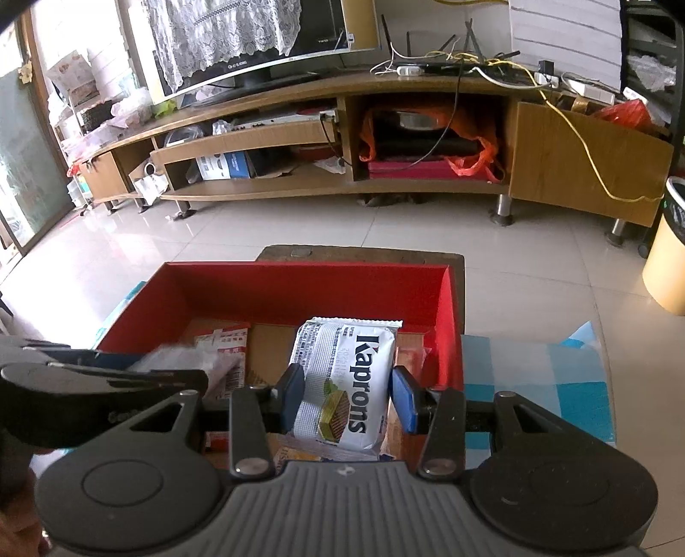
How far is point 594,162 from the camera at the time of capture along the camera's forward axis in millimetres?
486

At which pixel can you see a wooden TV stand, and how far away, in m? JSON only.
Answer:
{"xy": [385, 86], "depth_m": 0.600}

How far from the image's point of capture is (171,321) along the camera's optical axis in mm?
300

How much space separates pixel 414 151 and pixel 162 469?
0.808 metres

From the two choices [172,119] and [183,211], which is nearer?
[172,119]

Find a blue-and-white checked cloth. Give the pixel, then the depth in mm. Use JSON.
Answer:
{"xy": [534, 372], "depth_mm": 226}

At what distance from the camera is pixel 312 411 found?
0.134m

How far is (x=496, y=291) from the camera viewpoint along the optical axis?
0.639 meters

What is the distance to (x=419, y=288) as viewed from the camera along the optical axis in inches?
10.13

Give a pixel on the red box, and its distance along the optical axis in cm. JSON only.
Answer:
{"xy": [299, 282], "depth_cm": 27.6}

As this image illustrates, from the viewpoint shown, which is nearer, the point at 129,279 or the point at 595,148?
the point at 595,148

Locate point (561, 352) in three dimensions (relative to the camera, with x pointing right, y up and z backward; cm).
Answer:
(19.2, -4.8, -23.3)

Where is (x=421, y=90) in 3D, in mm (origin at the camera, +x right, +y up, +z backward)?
(171, 462, -588)

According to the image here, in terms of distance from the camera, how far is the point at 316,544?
3.7 cm

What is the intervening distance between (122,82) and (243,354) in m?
1.675

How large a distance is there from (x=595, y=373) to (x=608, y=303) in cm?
52.8

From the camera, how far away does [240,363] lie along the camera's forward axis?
0.263 meters

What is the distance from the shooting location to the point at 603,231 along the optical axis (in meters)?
0.722

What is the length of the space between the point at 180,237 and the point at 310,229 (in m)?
0.502

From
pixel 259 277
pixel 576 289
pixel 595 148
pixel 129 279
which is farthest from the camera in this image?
pixel 129 279
